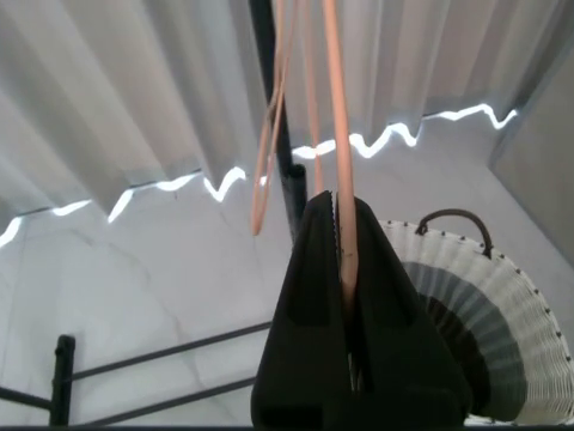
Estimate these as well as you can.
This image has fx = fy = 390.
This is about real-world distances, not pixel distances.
* **distance from the spot at [71, 317] to the spot at [16, 281]:** 0.3 m
* **depth reading for the spot at [14, 171]:** 1.3 m
* **camera range gap the spot at [476, 103] over the spot at [71, 317]:** 0.2 m
* **sensor-to-spot at [354, 42] distance:** 1.1 m
* **range the spot at [425, 113] to the spot at [14, 171]:** 1.4 m
* **the spot at [90, 202] range from camera:** 1.4 m
